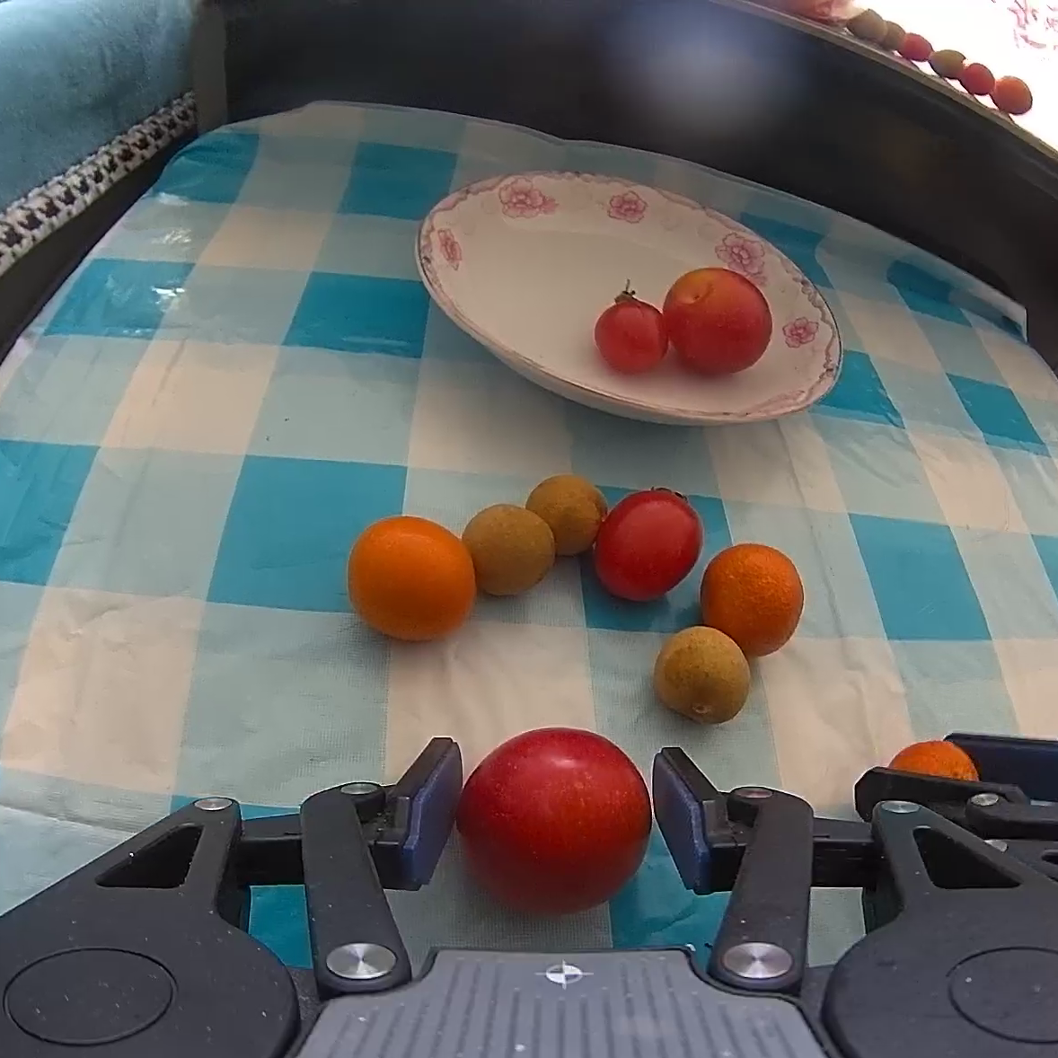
the large red fruit at (552,821) is the destination; in depth from the camera, the white floral plate at (522,261) goes closer
Vertical direction in the photo, the small orange at (408,573) to the large red fruit at (552,821): down.
If the red tomato at (652,533) were picked up and set down at the small orange at (408,573), it would have traveled across the image to the left.
Toward the red tomato at (652,533), the white floral plate at (522,261) must move in the image in this vertical direction: down.
Pushing the white floral plate at (522,261) to the small orange at (408,573) moves it, in depth from the camera, closer
